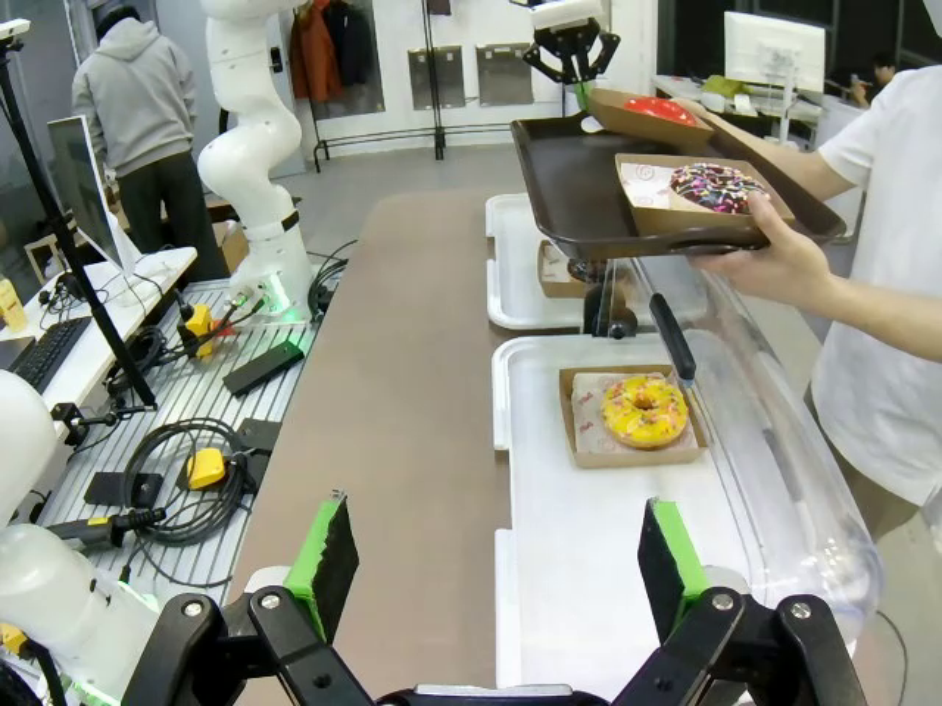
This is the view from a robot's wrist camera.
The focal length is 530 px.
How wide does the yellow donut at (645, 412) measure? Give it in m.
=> Probably around 0.092 m.
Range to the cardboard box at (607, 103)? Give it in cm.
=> It's roughly 57.3 cm from the lens.
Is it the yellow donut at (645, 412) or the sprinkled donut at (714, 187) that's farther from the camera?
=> Probably the yellow donut.
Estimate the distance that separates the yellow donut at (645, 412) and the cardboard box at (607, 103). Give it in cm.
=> Around 36.5 cm.
